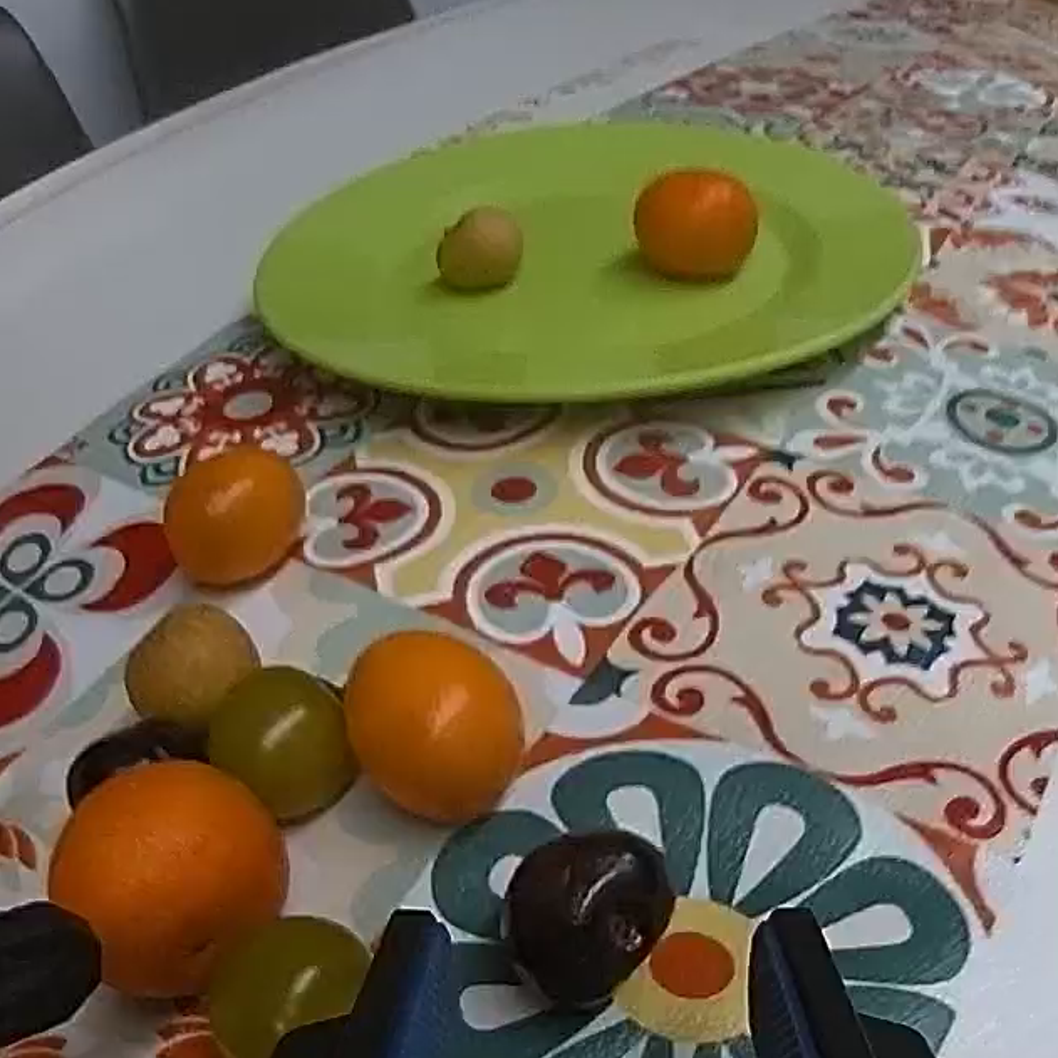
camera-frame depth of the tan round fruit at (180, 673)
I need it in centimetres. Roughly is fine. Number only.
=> 19
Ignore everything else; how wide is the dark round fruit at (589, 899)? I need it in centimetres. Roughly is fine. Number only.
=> 3
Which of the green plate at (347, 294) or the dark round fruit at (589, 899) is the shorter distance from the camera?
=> dark round fruit
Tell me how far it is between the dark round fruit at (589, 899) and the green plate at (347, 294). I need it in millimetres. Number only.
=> 241
